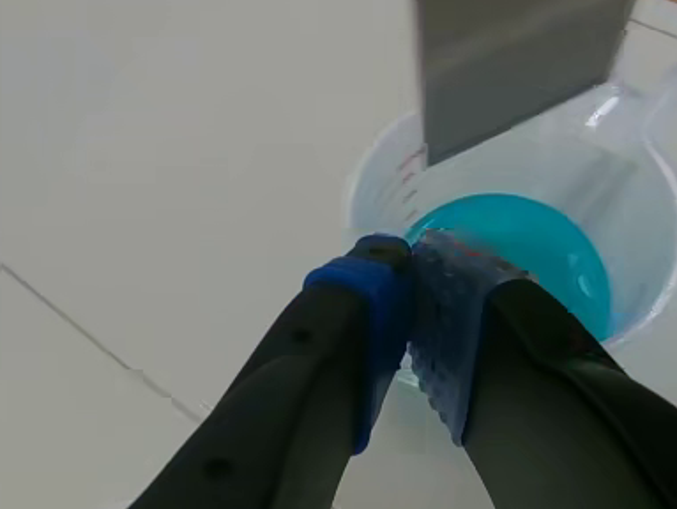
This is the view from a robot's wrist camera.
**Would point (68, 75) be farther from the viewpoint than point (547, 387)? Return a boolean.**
True

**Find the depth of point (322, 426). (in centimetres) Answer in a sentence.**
Point (322, 426) appears at a camera distance of 7.9 cm.

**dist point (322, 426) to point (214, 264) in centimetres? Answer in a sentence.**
A string stretched from point (322, 426) to point (214, 264) would measure 23.5 cm.

